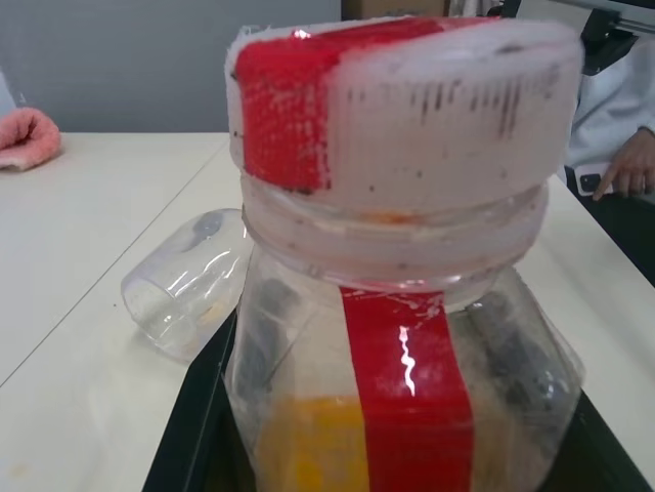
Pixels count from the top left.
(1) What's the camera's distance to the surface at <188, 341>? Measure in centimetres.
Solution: ~23.3 cm
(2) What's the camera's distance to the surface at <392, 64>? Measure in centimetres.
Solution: ~6.6 cm
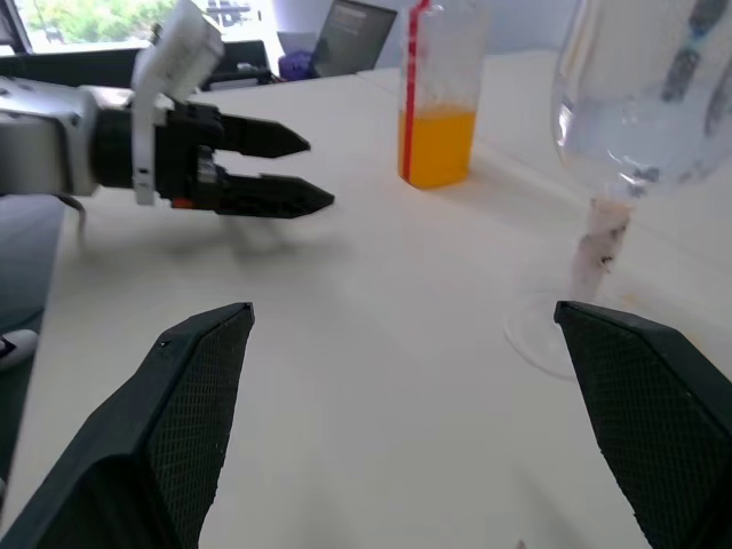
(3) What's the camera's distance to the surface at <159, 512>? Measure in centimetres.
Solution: ~6.0 cm
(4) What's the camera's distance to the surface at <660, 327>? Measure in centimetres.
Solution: ~7.8 cm
